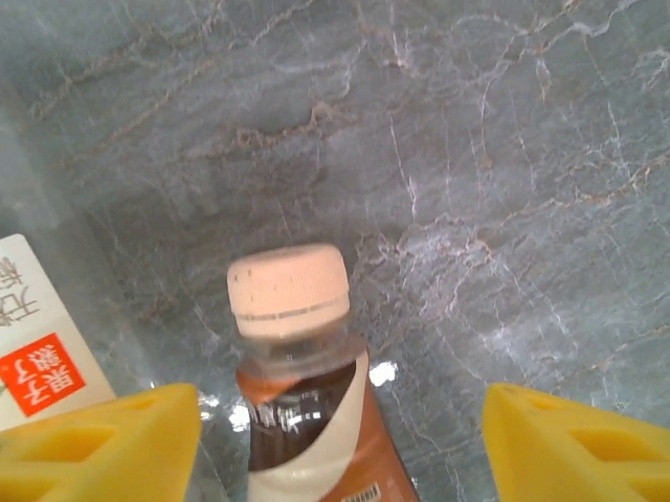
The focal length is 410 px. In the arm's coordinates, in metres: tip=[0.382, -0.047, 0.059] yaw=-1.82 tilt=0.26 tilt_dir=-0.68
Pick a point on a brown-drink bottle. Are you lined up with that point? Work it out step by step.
Brown-drink bottle: at (314, 460)
Going straight down, the gripper lands at: (337, 382)
Offset right in the picture ~ -0.006 m
Offset up in the picture ~ -0.019 m
Picture right, in the arm's axes = (cos(yaw), sin(yaw)) = (cos(-1.82), sin(-1.82)) = (-0.247, -0.969)
Picture up, in the arm's axes = (-sin(yaw), cos(yaw)) = (0.969, -0.247)
Move = offset right * picture right + offset up * picture up = -0.006 * (-0.247, -0.969) + (-0.019) * (0.969, -0.247) = (-0.017, 0.011) m
New position = tip + move = (0.382, -0.047) + (-0.017, 0.011) = (0.365, -0.036) m
Distance to move = sqrt((-0.017)**2 + 0.011**2) = 0.02025 m
Lined up (within 0.02 m)? 0.02025 >= 0.02, so no
